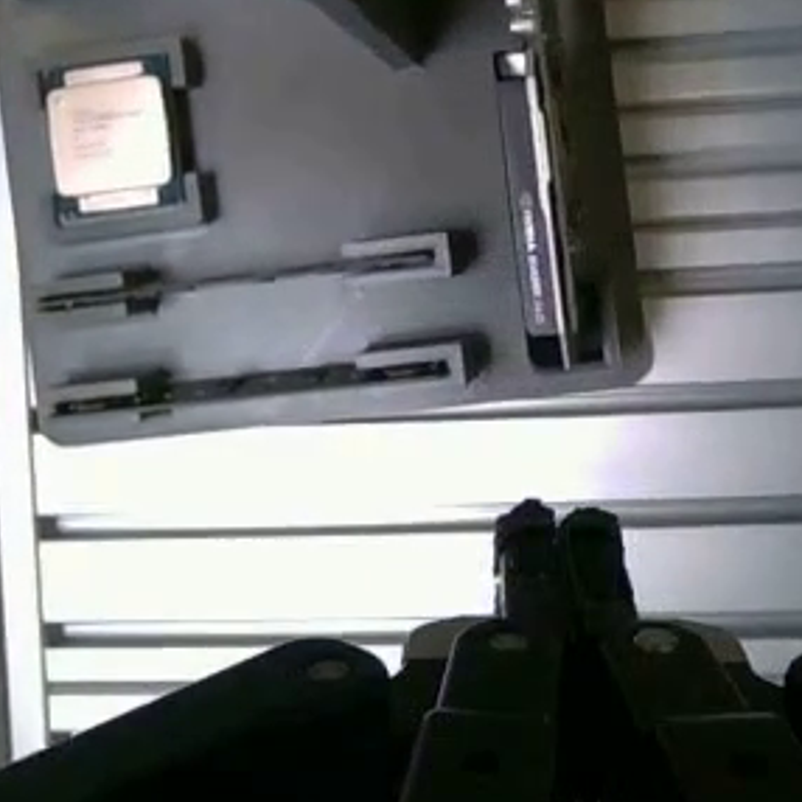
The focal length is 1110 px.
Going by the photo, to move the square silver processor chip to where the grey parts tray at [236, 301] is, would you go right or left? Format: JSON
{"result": "right"}

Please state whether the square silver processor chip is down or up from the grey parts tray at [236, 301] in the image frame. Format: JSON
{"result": "up"}

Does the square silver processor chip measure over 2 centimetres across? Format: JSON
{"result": true}

